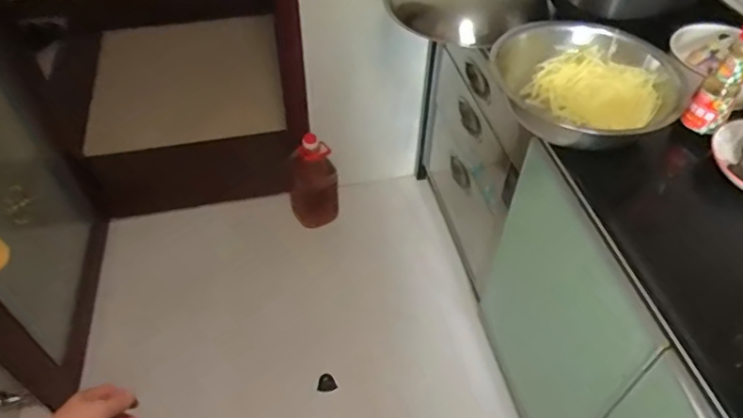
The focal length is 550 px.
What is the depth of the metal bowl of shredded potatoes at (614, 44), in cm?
104.6
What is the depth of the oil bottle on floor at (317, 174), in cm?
182.7
